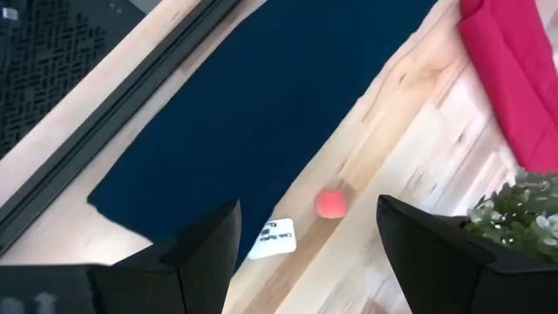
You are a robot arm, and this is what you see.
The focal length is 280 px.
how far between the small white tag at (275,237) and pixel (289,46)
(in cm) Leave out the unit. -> 19.2
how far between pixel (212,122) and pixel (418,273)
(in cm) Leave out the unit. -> 21.9
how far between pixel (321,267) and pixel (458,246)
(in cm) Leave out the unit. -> 26.1
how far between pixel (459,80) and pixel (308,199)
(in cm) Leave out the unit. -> 25.5
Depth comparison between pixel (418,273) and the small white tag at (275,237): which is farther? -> small white tag at (275,237)
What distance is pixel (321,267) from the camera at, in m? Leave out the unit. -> 0.308
